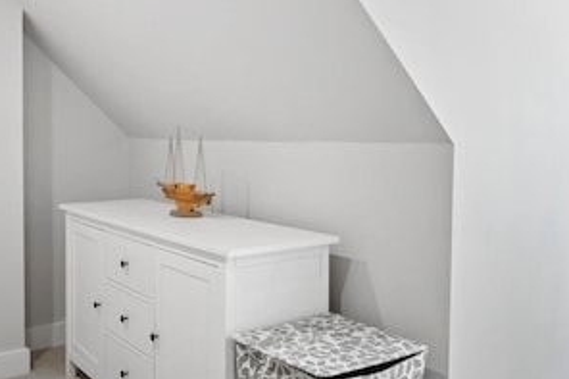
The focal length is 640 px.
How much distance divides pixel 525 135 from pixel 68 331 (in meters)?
2.30

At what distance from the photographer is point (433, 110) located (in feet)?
6.33

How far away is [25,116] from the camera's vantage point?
3.48 m

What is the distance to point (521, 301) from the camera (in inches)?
89.8

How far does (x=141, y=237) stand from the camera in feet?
8.14

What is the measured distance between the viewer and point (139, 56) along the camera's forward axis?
280 cm

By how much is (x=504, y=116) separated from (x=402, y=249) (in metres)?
0.57

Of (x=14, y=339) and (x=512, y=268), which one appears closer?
(x=512, y=268)

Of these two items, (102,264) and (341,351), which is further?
(102,264)

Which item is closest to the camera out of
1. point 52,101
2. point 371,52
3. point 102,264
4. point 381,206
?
point 371,52

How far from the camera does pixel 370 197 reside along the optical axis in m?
2.26

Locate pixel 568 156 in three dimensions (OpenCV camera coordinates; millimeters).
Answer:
(1069, -130, 2431)

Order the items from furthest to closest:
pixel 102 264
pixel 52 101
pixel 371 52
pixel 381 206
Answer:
pixel 52 101
pixel 102 264
pixel 381 206
pixel 371 52

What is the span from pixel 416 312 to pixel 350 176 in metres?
0.53

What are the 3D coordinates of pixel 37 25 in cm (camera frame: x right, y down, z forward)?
(-129, -86, 323)

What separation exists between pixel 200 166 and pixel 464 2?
1632mm

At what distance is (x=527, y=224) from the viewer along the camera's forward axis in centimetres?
228

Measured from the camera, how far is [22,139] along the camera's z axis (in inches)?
126

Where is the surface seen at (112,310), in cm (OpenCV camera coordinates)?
(-73, 50, 272)

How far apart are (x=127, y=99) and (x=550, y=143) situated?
6.76 feet

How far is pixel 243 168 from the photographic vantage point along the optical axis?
9.47 ft

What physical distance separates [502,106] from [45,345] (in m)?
2.86

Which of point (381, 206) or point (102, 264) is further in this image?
point (102, 264)
